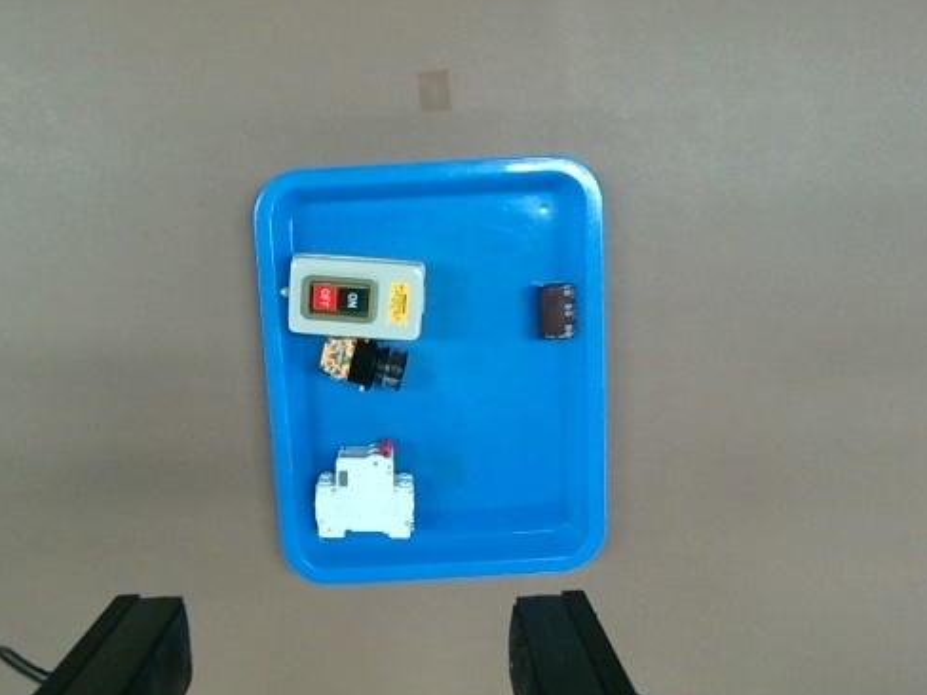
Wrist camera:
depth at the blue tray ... 61.3 cm
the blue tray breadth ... 26.1 cm
